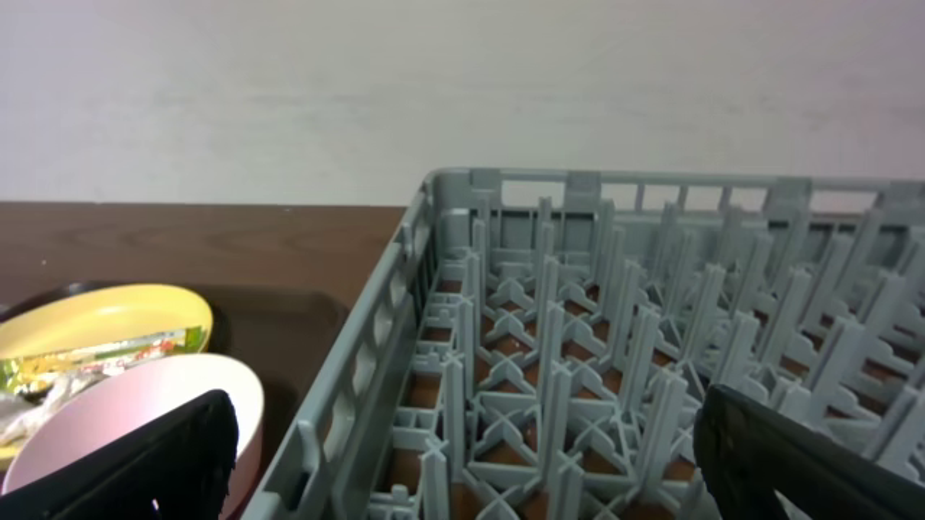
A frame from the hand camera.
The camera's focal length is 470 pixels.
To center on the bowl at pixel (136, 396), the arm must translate left.
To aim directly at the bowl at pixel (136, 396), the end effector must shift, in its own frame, down.
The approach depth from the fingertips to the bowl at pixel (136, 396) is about 0.153 m.
